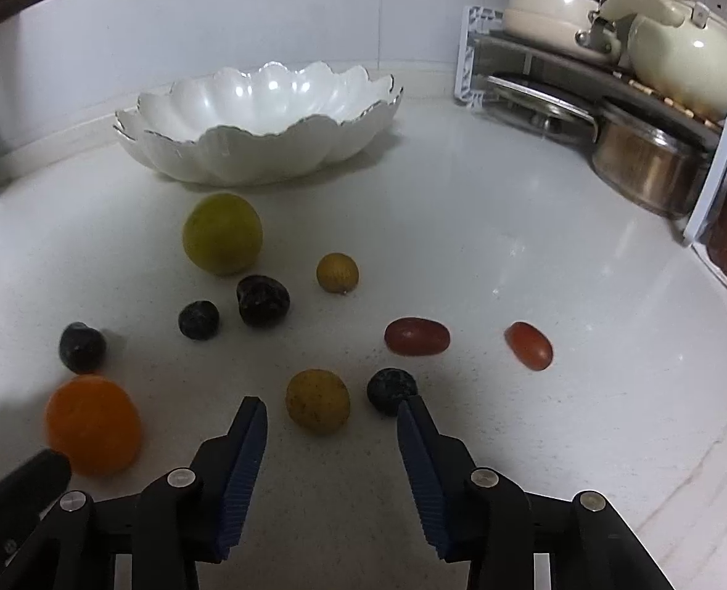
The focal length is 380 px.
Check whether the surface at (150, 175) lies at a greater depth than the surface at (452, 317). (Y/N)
Y

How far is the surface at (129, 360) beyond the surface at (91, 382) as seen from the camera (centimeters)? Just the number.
4.8

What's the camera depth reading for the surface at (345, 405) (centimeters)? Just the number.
14.1

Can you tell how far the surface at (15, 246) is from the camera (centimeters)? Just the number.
23.7

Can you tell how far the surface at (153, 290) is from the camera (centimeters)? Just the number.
20.6

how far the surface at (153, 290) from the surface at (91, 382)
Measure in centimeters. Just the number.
9.6

